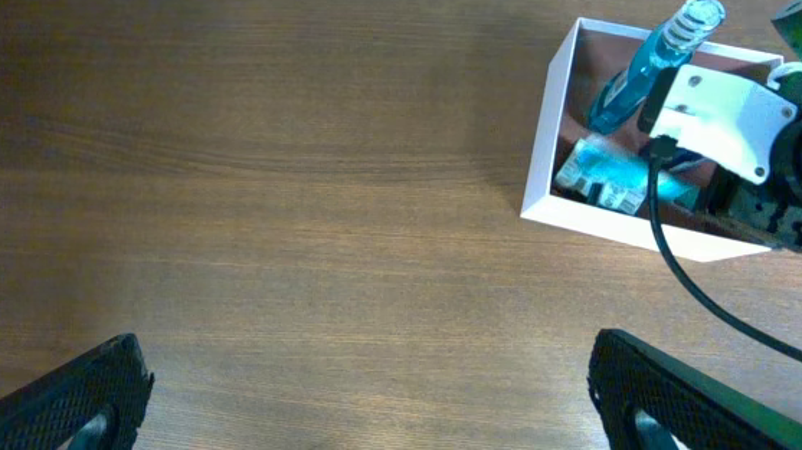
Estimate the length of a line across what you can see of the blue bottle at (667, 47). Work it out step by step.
Real span ≈ 17.6 cm
Edge pixels: (589, 126), (715, 0)
Span in the image = √((715 - 589)² + (126 - 0)²) = 178 px
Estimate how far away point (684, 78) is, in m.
0.299
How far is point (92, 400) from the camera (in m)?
0.077
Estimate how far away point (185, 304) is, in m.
0.499
